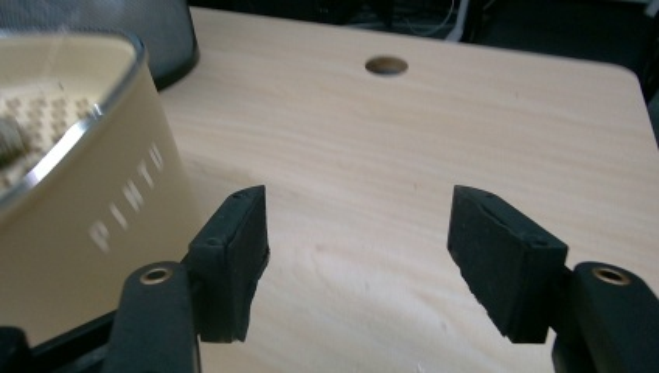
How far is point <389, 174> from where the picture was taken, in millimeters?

268 millimeters.

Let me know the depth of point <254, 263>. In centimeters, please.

8.4 centimeters.

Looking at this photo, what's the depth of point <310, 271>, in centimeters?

21.4 centimeters.

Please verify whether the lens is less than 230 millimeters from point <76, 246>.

Yes.

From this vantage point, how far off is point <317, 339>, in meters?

0.185 meters.

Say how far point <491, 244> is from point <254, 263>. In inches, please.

2.3 inches.

